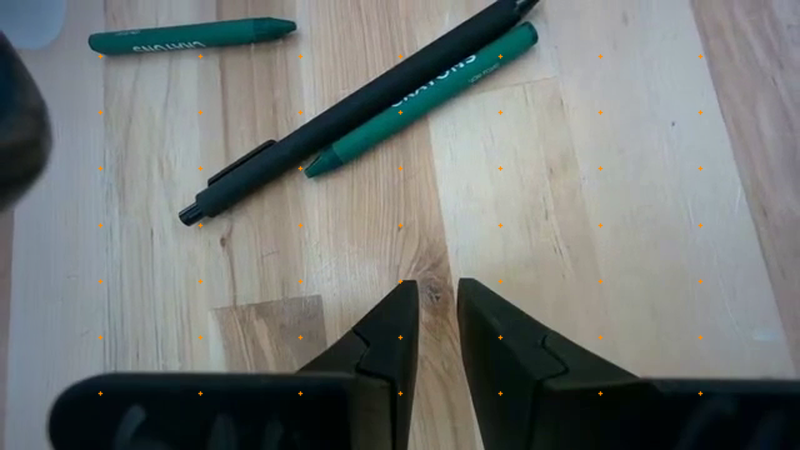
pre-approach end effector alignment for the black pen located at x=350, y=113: 28mm to the left and 45mm up
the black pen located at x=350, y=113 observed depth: 137mm
